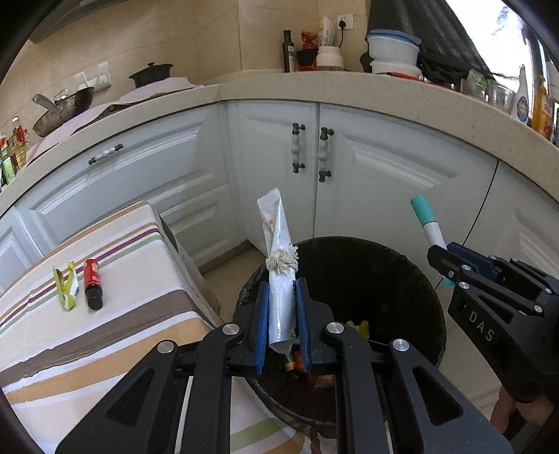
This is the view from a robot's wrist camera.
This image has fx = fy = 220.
measured depth of the round black trash bin located at <433, 314> ... 0.23 metres
depth at the surface at <100, 250> ... 0.23 metres
lens-to-surface at <182, 368> distance ... 0.06 metres
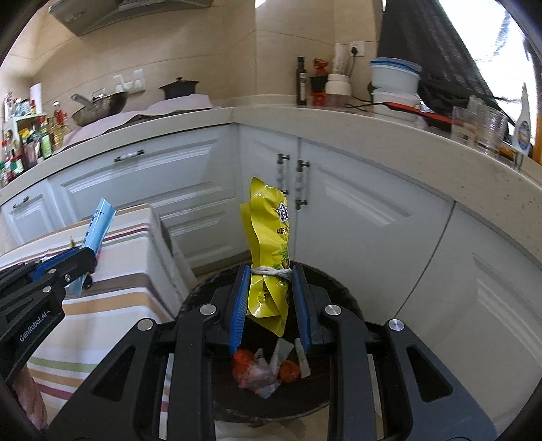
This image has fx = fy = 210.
measured depth of the black round bin located at <325, 282> ... 0.33 metres
depth at the surface at <201, 104> ... 0.70 metres
lens-to-surface at <441, 183> distance ... 0.17 metres
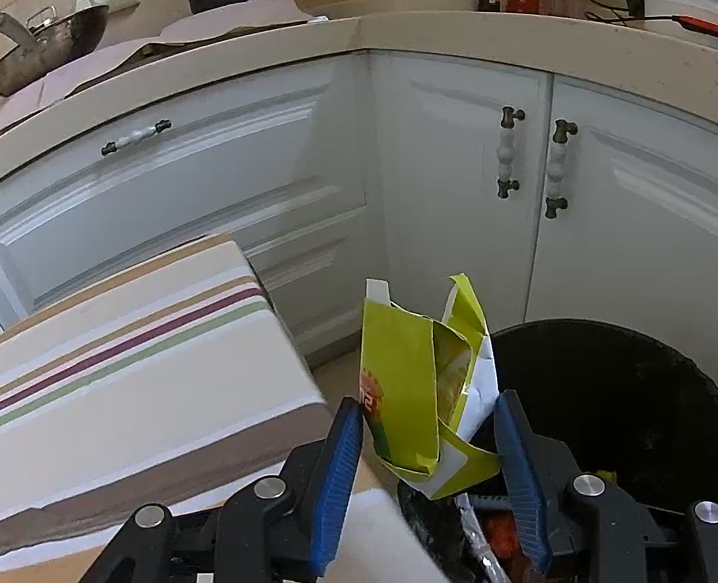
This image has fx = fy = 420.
measured depth of the surface at <152, 346> ... 0.27 metres
depth at the striped cloth located at <103, 365> ... 0.27 metres
lens-to-surface at <145, 108> distance ... 0.53 metres
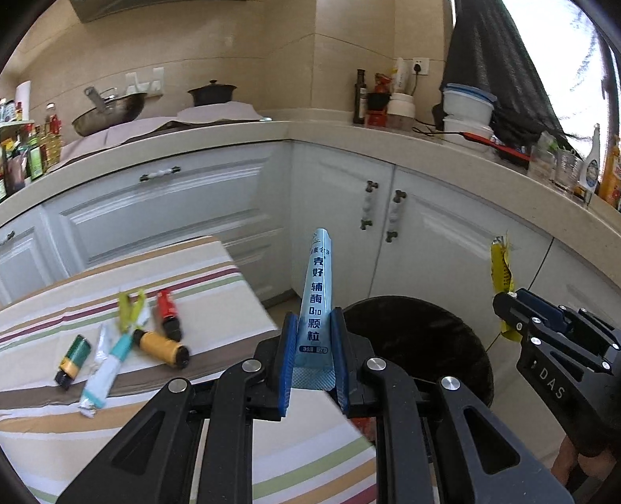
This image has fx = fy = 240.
measured depth of the light-blue foil sachet located at <316, 305> ... 0.12 metres
depth at the striped tablecloth located at <198, 278> ... 0.30 metres
lens-to-surface at <173, 71> distance ... 0.75 metres
